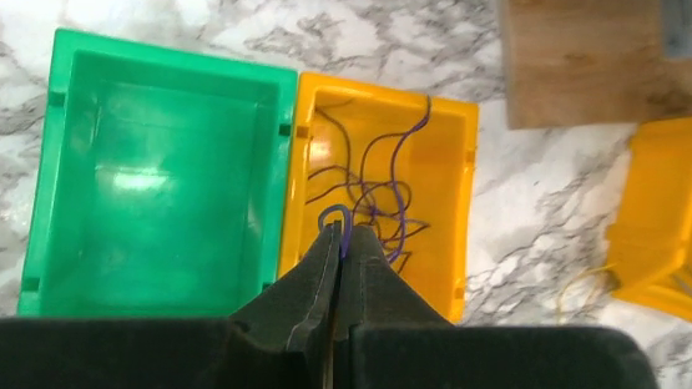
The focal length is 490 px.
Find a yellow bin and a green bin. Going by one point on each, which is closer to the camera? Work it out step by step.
Yellow bin: at (687, 233), depth ≈ 38.5 cm
Green bin: at (158, 208), depth ≈ 31.9 cm
Depths: 31.9 < 38.5
Answer: green bin
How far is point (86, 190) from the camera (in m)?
0.30
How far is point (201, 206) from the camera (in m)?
0.33
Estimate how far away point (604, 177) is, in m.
0.46
